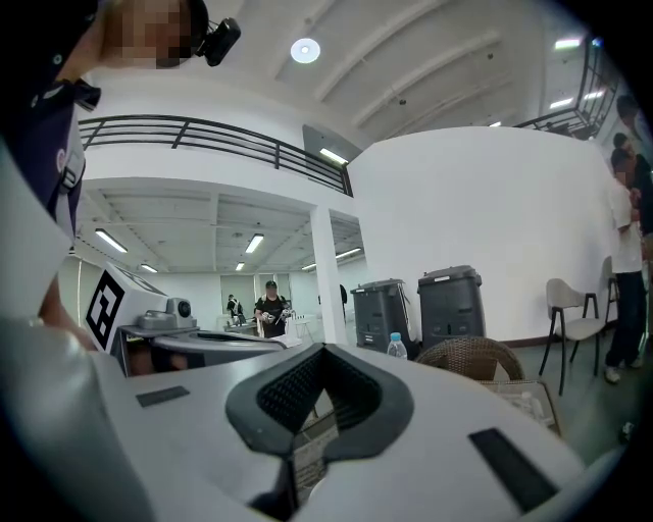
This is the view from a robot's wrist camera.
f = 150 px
Prompt: how far is it point <205, 222> to point <269, 165>
1. 1.4 meters
2. 2.7 meters
3. 0.7 meters
4. 0.4 meters
Response: 1

Prompt: the depth at point <361, 132>?
1. 7.1 meters
2. 13.7 meters
3. 3.7 meters
4. 26.4 meters
Response: 3

Prompt: Point <205, 222> and point <450, 246>: which of them is farther from the lens?
1. point <205, 222>
2. point <450, 246>
Response: 1

Prompt: camera to point <269, 165> distance pls
1. 8.3 meters
2. 1.9 meters
3. 3.9 meters
Response: 2

Prompt: Can you tell how far point <222, 228> is from the camera?
1. 2.4 meters
2. 5.0 meters
3. 1.2 meters
Response: 1

Prompt: Give the depth of point <389, 265> relative to the camera.
1. 1.2 meters
2. 2.1 meters
Response: 2

